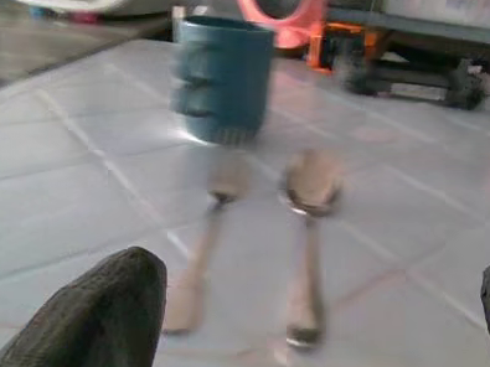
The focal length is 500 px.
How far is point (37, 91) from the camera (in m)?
0.50
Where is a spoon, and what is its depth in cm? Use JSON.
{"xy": [313, 177], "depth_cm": 34.2}
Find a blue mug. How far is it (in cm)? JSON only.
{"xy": [225, 57], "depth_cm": 37.0}
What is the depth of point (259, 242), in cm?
29.0
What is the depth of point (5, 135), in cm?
38.7
